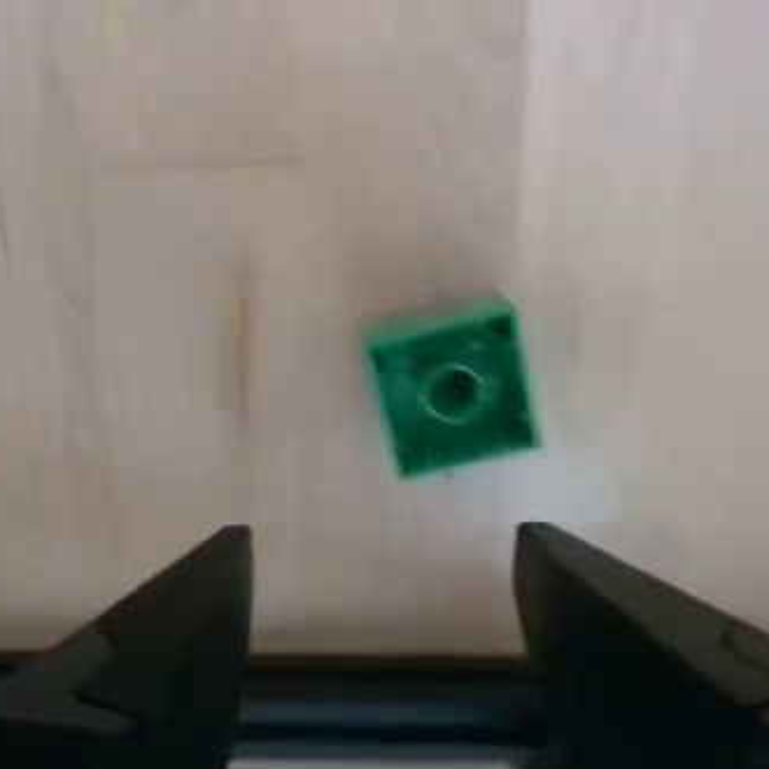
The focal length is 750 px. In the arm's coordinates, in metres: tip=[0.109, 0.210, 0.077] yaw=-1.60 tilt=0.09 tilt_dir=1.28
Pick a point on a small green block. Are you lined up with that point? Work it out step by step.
Small green block: pixel (453, 390)
Going straight down, the gripper lands at: (382, 431)
Error right in the picture ≈ 0.015 m
Error up in the picture ≈ 0.009 m
Picture right, in the arm's axes = (cos(yaw), sin(yaw)) = (cos(-1.60), sin(-1.60)) = (-0.029, -1.000)
Picture up, in the arm's axes = (-sin(yaw), cos(yaw)) = (1.000, -0.029)
Move = error right × picture right + error up × picture up = 0.015 × (-0.029, -1.000) + 0.009 × (1.000, -0.029) = (0.009, -0.015) m
Goal = tip + move = (0.109, 0.210) + (0.009, -0.015) = (0.118, 0.195) m
Distance to move = √(0.009² + (-0.015)²) = 0.017 m
Lined up (within 0.02 m)? 0.017 < 0.02, so yes
